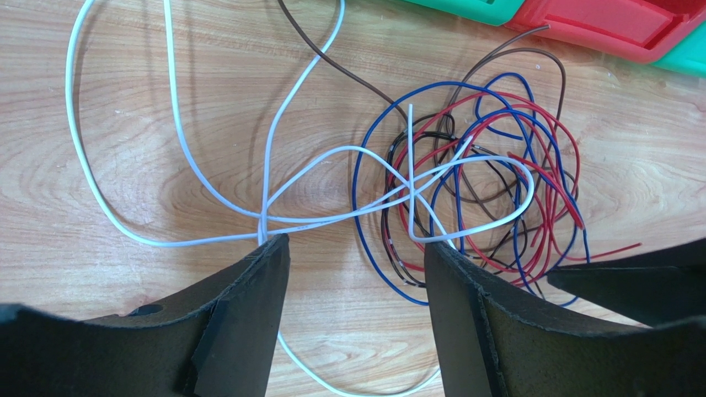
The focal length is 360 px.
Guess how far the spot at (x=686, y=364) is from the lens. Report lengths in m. approximately 0.035 m
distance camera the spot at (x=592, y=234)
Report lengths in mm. approximately 257 mm
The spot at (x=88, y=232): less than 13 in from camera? yes
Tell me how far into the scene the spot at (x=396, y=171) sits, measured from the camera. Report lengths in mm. approximately 187 mm
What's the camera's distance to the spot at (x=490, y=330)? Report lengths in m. approximately 0.075 m
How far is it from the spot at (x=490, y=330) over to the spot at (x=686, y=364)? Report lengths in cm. approximately 4.2 cm
